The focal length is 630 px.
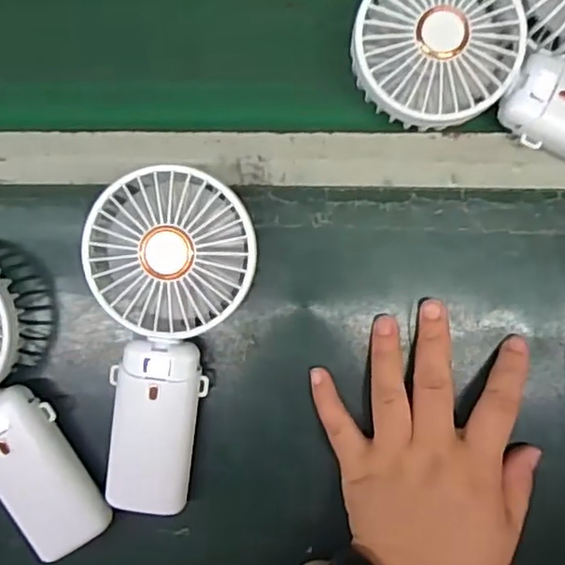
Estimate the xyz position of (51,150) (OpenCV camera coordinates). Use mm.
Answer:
(-136, -77, 367)

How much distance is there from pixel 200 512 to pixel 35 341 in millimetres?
140

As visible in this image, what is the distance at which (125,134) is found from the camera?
36.5 centimetres

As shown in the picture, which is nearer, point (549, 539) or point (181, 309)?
point (181, 309)

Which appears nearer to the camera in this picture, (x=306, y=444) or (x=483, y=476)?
(x=483, y=476)

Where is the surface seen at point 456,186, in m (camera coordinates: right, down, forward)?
(0.098, -0.054, 0.365)

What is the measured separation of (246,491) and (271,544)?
1.36 inches

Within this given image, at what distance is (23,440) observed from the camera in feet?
1.096

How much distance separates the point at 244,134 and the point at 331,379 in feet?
0.492

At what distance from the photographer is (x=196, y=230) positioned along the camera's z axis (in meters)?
0.319

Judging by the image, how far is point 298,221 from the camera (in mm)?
363

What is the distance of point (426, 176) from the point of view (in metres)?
0.371

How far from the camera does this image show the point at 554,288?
36.3 cm

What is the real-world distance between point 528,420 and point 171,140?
259 mm

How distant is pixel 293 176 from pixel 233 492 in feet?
0.613

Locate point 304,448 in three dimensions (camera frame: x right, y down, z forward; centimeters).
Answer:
(1.2, 9.6, 36.4)

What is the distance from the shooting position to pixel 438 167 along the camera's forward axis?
1.218ft

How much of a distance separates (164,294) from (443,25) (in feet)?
0.656

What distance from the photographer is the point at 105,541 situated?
346 millimetres

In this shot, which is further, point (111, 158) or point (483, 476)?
point (111, 158)

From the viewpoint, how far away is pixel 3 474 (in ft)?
1.094
